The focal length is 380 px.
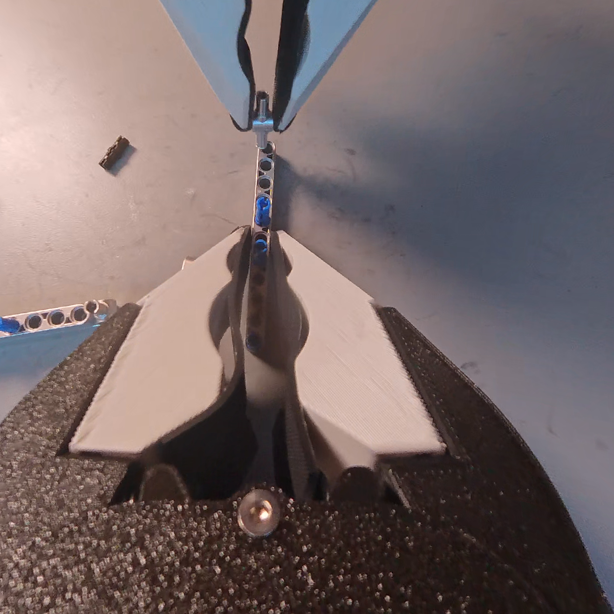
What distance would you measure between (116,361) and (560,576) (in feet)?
0.263

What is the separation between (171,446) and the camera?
6.5 centimetres

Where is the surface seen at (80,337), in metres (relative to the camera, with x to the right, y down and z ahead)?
(-0.089, 0.011, 0.139)

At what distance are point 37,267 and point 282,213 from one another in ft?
0.338

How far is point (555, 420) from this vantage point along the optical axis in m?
0.153

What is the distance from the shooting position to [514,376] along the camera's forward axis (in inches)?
6.08

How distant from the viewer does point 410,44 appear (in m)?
0.173

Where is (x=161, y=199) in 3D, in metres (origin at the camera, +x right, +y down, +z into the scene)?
(-0.063, -0.047, 0.150)

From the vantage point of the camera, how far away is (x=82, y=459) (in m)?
0.061

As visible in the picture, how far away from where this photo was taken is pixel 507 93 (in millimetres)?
173

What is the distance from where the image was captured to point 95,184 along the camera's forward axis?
5.83 inches

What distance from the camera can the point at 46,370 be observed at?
13.6 centimetres

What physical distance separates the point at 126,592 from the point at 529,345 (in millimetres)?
155

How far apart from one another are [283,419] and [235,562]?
0.093 m

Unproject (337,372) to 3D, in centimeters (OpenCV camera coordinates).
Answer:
(0.5, 1.3, 8.1)

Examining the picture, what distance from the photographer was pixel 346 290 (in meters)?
0.104
